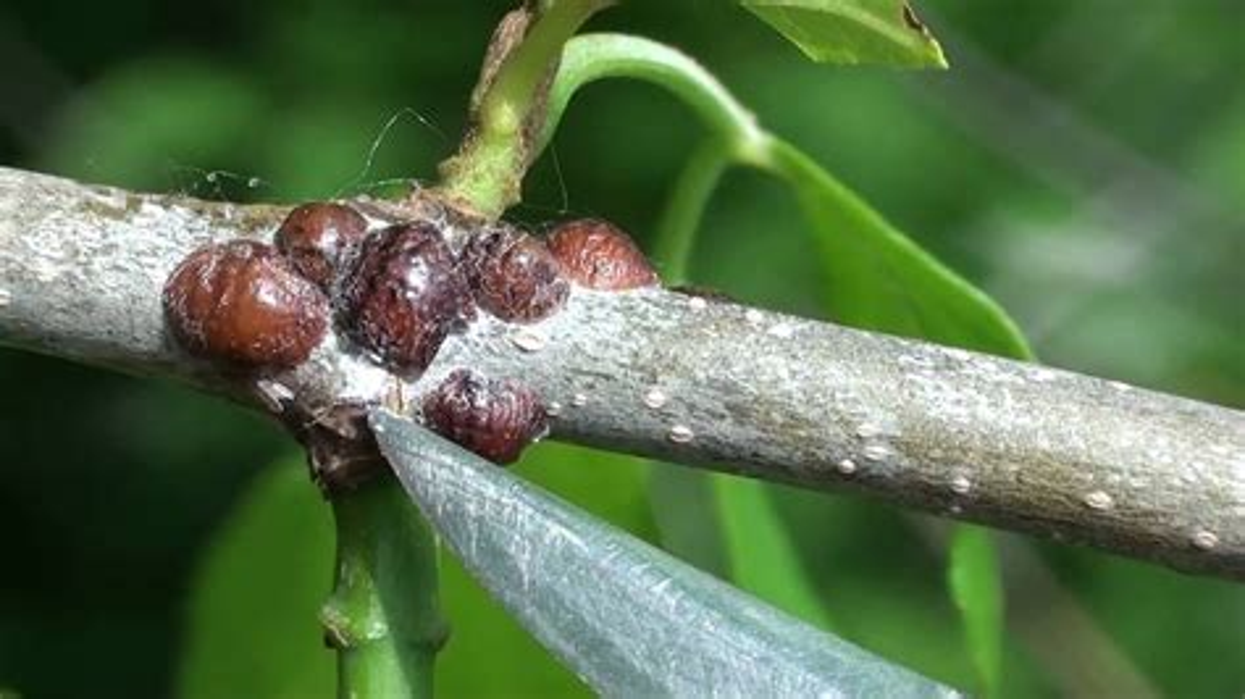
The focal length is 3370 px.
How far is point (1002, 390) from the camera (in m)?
0.081
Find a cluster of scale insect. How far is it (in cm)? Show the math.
Position in the image: (395, 303)
Endpoints: (164, 298), (652, 282)
Span in the image = √((652 - 164)² + (298 - 282)²) = 488 px
Actual span ≈ 1.2 cm
Depth = focal length × actual span / span in the image = 3370 × 1.2 / 488 = 8.3 cm
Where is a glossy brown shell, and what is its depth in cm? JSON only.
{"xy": [245, 306], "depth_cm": 8.1}
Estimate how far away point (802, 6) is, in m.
0.083
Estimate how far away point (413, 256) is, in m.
0.082
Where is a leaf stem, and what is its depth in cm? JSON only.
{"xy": [663, 74], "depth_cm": 9.4}
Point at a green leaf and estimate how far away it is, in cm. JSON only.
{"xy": [889, 271], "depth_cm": 10.2}
